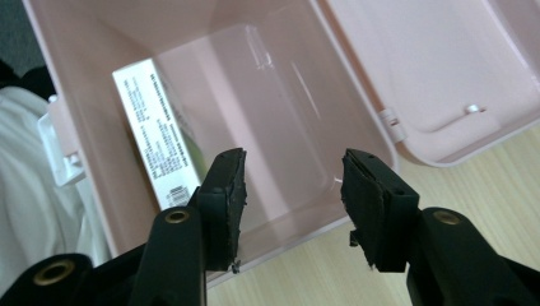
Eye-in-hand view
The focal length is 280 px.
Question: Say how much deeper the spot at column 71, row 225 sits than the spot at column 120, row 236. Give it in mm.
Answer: Approx. 132 mm.

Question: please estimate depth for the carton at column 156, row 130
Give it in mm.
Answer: Approx. 179 mm.

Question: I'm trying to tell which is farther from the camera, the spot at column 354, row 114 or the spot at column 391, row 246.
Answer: The spot at column 354, row 114.

